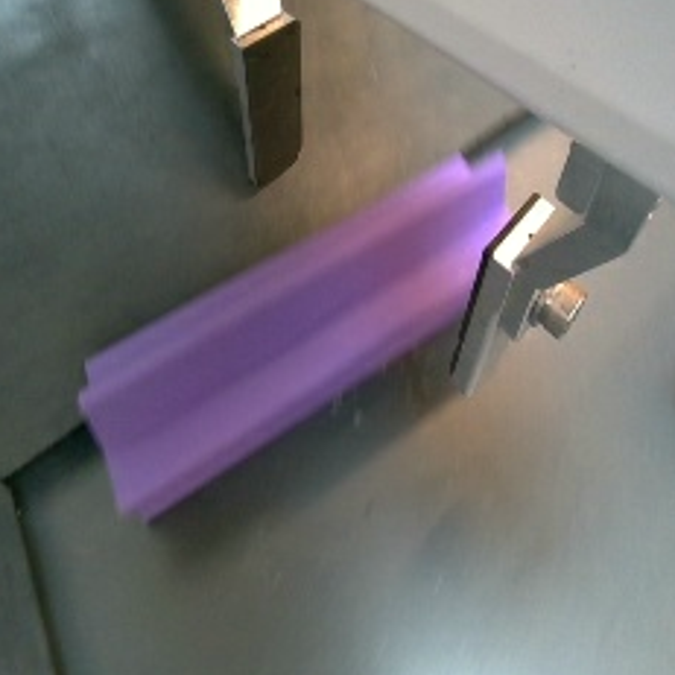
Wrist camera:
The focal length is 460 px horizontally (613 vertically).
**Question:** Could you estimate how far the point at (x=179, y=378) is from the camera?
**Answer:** In this image, the depth of the point at (x=179, y=378) is roughly 13.1 cm.

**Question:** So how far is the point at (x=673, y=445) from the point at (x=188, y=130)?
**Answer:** The point at (x=673, y=445) and the point at (x=188, y=130) sit about 19.2 cm from each other.

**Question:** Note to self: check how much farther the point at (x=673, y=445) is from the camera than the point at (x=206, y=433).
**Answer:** Behind the point at (x=206, y=433), at a greater camera distance, sits the point at (x=673, y=445), by 3.0 cm.

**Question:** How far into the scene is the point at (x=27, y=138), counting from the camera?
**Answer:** The camera is separated from the point at (x=27, y=138) by 14.2 cm.

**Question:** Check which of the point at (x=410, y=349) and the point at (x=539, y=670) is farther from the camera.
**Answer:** When the point at (x=410, y=349) and the point at (x=539, y=670) are compared by camera distance, the farther is the point at (x=410, y=349).

